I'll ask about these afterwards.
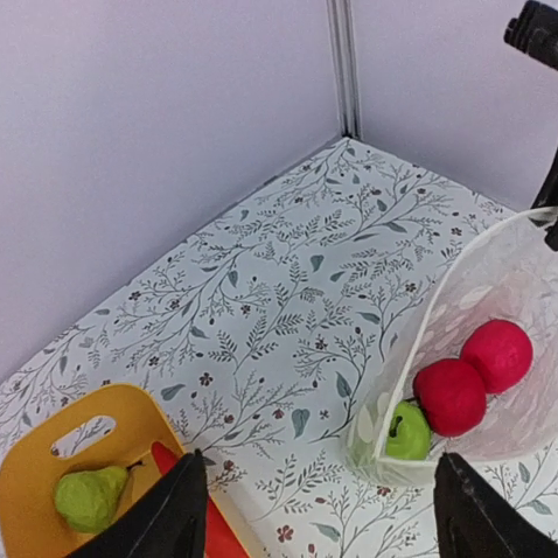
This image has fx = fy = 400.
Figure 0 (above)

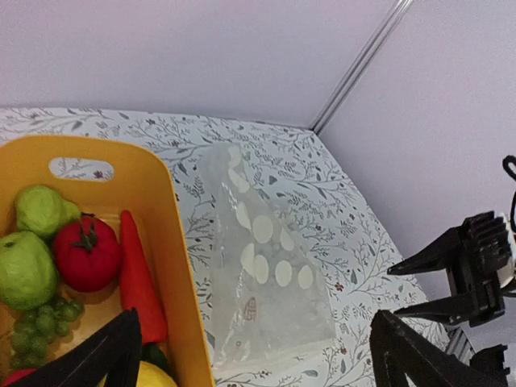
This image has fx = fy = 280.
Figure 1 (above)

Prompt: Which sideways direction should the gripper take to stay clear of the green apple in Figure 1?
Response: right

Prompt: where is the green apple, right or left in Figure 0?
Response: right

